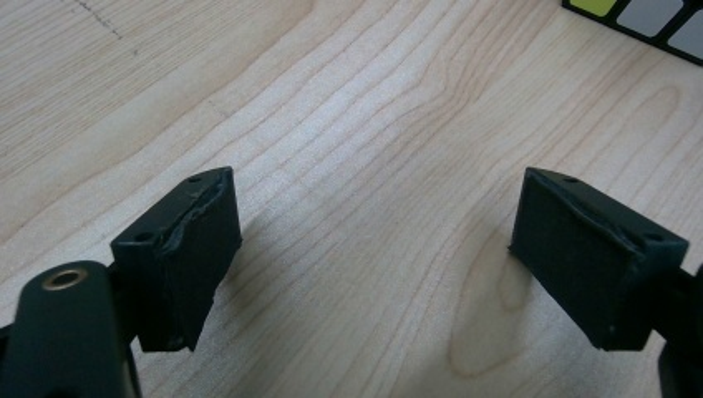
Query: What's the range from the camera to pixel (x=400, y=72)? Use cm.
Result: 13 cm.
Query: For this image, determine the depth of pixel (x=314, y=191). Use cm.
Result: 11 cm.
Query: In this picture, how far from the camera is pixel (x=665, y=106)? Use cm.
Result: 12 cm.
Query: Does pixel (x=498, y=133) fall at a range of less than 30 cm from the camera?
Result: Yes.
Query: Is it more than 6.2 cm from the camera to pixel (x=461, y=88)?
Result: Yes.
